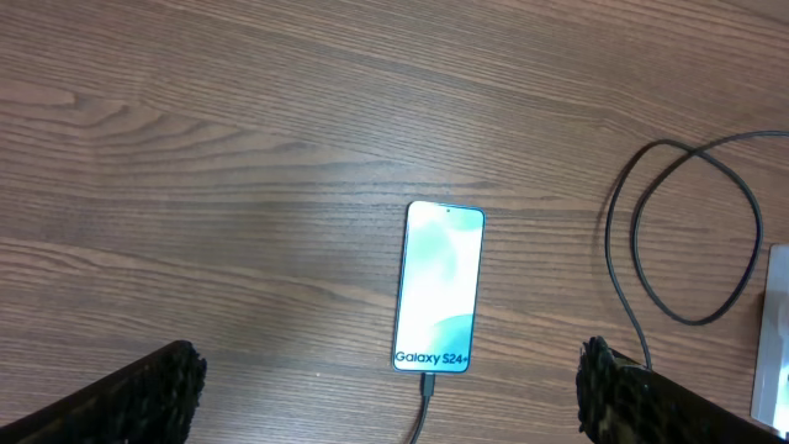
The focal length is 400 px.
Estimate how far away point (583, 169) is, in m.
0.415
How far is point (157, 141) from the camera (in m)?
0.336
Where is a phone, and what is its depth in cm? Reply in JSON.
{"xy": [445, 227], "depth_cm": 37.6}
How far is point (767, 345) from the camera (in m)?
0.454
